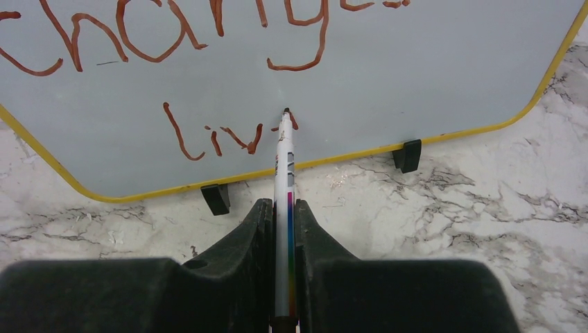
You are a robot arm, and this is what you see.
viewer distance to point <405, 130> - 22 cm.
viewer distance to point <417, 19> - 17 cm.
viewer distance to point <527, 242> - 26 cm.
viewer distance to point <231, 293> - 5 cm.
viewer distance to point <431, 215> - 26 cm.
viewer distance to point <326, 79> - 18 cm.
